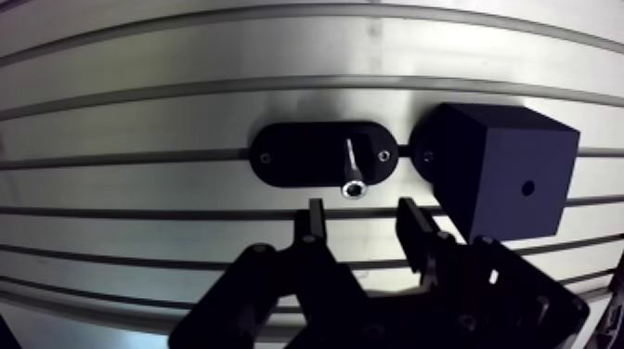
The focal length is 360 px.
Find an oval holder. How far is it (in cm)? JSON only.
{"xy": [289, 156], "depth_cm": 23.9}
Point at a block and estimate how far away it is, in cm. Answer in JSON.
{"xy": [501, 176], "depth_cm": 18.3}
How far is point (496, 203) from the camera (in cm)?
18.9
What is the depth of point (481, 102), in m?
0.24
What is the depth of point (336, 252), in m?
0.29
